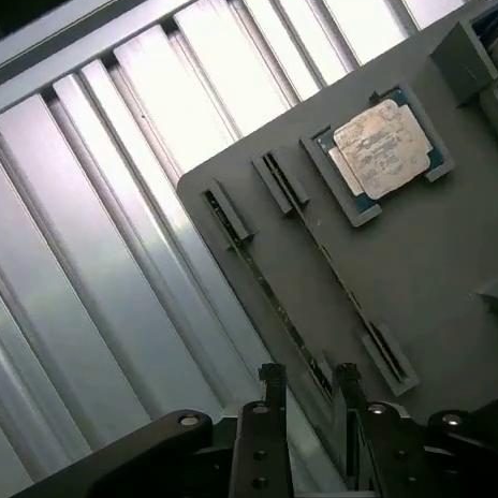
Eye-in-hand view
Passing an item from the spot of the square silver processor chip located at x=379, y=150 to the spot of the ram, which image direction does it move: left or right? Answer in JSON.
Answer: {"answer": "left"}
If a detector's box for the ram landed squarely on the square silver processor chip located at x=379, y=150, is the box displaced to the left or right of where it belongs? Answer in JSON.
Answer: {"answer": "right"}
